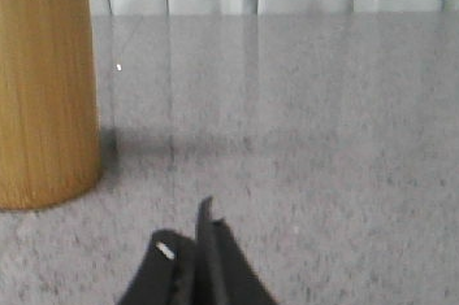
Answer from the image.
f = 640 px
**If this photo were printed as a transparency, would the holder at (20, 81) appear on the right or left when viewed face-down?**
Right

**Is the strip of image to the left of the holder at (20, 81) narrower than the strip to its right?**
Yes

